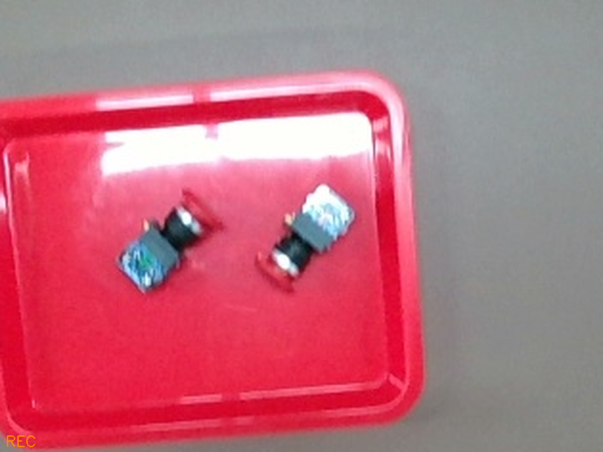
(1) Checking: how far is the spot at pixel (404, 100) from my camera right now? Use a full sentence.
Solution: The camera's distance to the spot at pixel (404, 100) comes out to 0.586 m.
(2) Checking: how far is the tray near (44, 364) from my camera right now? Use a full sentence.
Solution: Relative to the camera, the tray near (44, 364) sits at a depth of 0.573 m.
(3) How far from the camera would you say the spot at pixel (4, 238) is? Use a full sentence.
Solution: From the viewpoint of this photo, the spot at pixel (4, 238) is 0.568 m away.
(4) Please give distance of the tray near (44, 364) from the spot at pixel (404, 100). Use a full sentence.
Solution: The 3D distance between the tray near (44, 364) and the spot at pixel (404, 100) comes to 0.348 m.
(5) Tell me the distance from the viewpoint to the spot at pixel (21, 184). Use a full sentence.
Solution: The spot at pixel (21, 184) is at a depth of 0.575 m.
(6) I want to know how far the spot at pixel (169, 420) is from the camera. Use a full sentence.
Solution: From where the picture was taken, the spot at pixel (169, 420) is about 0.556 m away.
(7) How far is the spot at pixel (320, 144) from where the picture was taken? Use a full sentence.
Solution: The estimated depth of the spot at pixel (320, 144) from the camera is 0.583 m.
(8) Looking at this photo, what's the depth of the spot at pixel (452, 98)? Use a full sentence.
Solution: The distance between the lens and the spot at pixel (452, 98) is 0.588 m.
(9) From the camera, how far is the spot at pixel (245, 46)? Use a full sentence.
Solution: The spot at pixel (245, 46) appears at a camera distance of 0.584 m.
